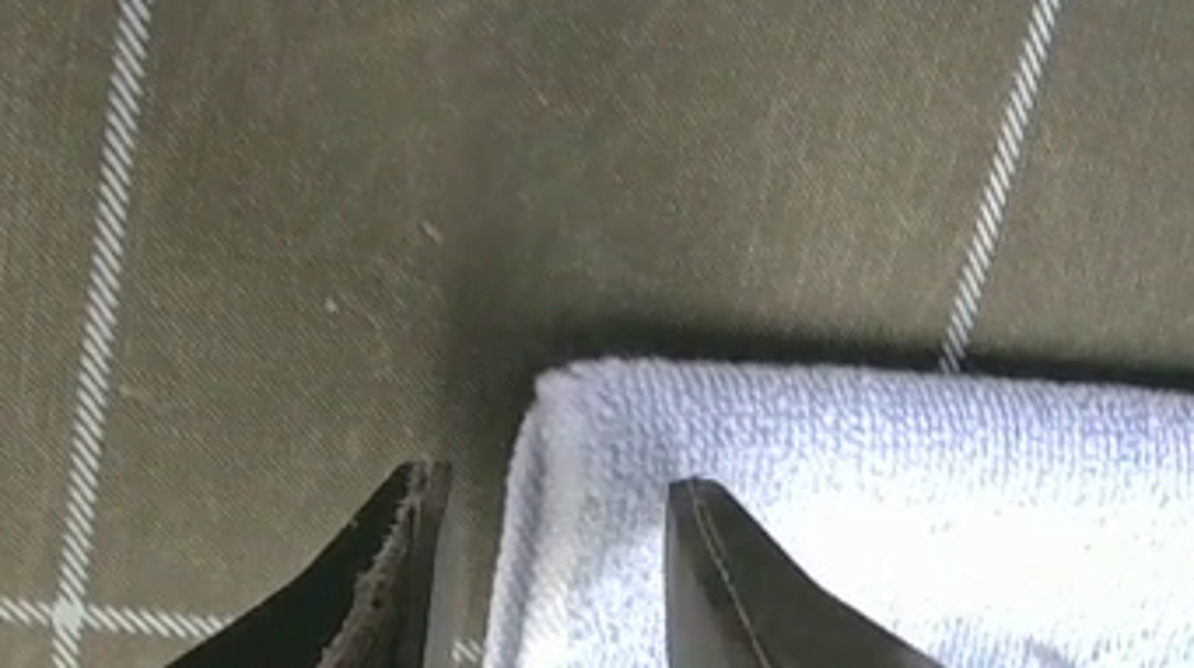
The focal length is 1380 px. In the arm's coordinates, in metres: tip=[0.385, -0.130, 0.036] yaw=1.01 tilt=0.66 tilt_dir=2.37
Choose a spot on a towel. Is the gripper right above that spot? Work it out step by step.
Towel: pixel (1069, 540)
Spot straight below the gripper: (537, 469)
Gap right in the image ~ 0.069 m
Gap up in the image ~ -0.012 m
Image right, in the arm's axes = (cos(yaw), sin(yaw)) = (cos(1.01), sin(1.01)) = (0.532, 0.847)
Image up, in the arm's axes = (-sin(yaw), cos(yaw)) = (-0.847, 0.532)
Move = gap right * image right + gap up * image up = 0.069 * (0.532, 0.847) + (-0.012) * (-0.847, 0.532) = (0.047, 0.052) m
Goal = tip + move = (0.385, -0.130) + (0.047, 0.052) = (0.432, -0.078) m
Distance to move = sqrt(0.047**2 + 0.052**2) = 0.070 m
Lined up (within 0.02 m)? 0.070 >= 0.02, so no
